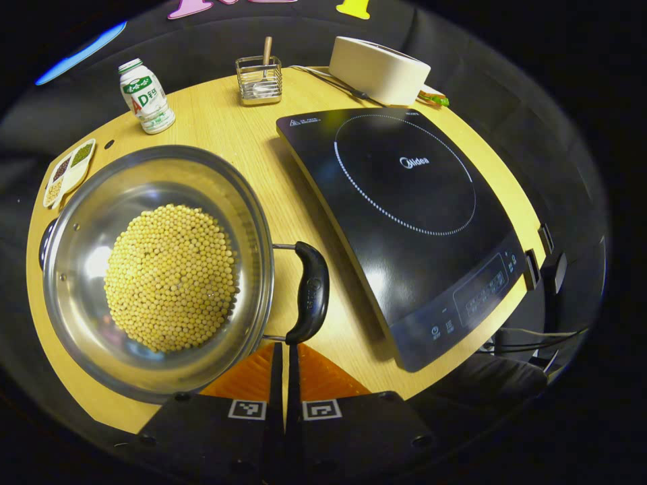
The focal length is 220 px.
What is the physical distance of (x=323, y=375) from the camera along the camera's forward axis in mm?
89

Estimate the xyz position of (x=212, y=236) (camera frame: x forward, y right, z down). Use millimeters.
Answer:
(196, -111, -8)

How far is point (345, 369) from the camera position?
7.56 inches

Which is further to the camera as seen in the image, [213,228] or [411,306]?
[213,228]

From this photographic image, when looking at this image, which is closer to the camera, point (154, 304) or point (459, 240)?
point (154, 304)

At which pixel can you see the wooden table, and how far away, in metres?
(232,135), 0.264 metres

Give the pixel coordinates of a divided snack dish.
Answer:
(69, 171)

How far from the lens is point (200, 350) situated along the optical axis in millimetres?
156

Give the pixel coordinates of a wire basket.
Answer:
[258,71]

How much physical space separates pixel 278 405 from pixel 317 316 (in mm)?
67

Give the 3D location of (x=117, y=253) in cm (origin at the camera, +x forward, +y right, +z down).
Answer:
(16.3, -23.4, 1.3)

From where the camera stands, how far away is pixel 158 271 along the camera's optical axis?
174mm

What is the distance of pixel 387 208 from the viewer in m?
0.20

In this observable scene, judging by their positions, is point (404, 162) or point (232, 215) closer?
point (232, 215)

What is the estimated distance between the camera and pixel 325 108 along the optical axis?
315 mm

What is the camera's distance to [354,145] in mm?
218

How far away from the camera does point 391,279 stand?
17.7cm

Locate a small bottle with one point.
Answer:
(145, 104)

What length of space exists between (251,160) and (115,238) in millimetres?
209

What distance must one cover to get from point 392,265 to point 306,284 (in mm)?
87

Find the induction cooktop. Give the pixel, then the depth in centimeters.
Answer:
(407, 202), 20.3 centimeters

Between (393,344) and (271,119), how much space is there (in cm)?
37.3

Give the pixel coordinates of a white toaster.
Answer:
(381, 67)
